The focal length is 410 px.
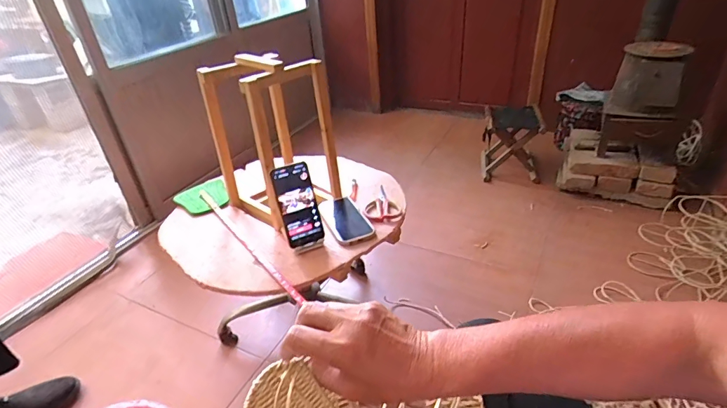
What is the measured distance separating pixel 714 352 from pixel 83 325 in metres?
1.45

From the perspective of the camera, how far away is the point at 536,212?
5.023ft

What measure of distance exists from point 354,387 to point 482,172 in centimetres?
149.0

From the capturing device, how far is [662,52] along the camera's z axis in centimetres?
130.5

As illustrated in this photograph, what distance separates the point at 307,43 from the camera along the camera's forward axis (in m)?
2.20

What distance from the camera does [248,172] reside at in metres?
1.16

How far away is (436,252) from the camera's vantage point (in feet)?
4.53

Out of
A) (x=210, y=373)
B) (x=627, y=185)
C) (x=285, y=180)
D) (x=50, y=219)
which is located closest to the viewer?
(x=285, y=180)

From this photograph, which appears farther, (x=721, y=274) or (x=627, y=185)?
(x=627, y=185)

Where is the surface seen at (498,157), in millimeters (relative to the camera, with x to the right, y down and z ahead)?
(571, -197, 1743)

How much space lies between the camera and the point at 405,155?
1986 mm

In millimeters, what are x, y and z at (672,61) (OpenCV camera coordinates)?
(993, -459, 1325)

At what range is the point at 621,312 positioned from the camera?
0.38 m

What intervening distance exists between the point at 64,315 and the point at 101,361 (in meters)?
0.26

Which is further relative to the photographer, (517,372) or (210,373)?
(210,373)

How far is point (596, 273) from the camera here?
1245 mm

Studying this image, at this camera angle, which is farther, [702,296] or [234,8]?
[234,8]

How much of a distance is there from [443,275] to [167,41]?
4.571ft

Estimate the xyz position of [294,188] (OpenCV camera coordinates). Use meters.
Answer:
(-0.132, -0.029, 0.789)

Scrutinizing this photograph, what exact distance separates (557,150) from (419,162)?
1.960ft

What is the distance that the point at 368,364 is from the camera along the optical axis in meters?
0.37

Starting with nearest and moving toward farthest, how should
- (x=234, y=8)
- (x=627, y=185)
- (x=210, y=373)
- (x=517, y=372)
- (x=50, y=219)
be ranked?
(x=517, y=372) → (x=210, y=373) → (x=627, y=185) → (x=234, y=8) → (x=50, y=219)

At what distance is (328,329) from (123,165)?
1.42 meters
